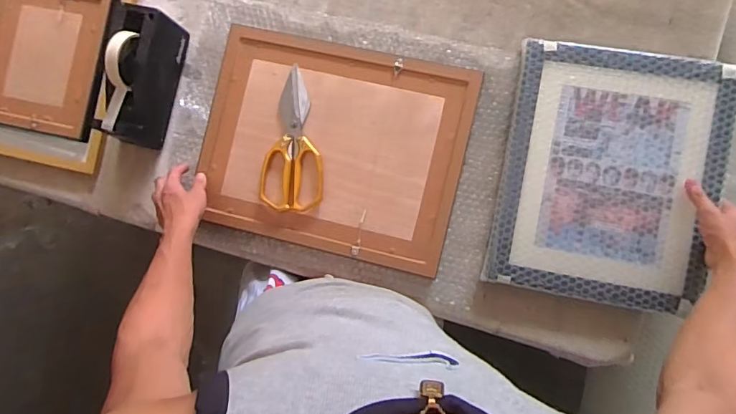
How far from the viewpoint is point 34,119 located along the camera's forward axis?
0.797m

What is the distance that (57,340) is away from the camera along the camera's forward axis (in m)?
1.893

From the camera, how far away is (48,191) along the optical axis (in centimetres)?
78.8

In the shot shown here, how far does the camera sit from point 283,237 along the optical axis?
0.733m

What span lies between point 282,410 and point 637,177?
2.027ft

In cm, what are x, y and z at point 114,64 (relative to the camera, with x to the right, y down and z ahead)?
(-37.5, -21.2, 68.3)

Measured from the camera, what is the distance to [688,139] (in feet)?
2.158

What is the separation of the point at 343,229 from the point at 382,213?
2.59 inches

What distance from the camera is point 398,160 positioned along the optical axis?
2.330 feet

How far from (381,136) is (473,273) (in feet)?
0.828

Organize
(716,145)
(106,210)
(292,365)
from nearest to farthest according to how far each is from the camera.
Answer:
(292,365), (716,145), (106,210)

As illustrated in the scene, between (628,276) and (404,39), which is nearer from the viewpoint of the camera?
(628,276)

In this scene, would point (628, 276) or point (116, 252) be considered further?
point (116, 252)

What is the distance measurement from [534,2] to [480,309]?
1.573 feet

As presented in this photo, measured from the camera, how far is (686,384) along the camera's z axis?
44.2 centimetres

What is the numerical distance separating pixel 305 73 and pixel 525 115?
0.345m

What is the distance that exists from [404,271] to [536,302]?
0.198m

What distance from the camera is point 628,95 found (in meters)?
0.668

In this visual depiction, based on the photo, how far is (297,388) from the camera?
10.63 inches

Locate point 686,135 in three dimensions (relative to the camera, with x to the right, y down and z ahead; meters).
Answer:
(0.455, -0.103, 0.658)

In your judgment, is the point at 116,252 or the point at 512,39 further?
the point at 116,252

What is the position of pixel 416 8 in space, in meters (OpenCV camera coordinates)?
(0.077, -0.316, 0.733)

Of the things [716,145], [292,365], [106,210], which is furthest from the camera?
[106,210]
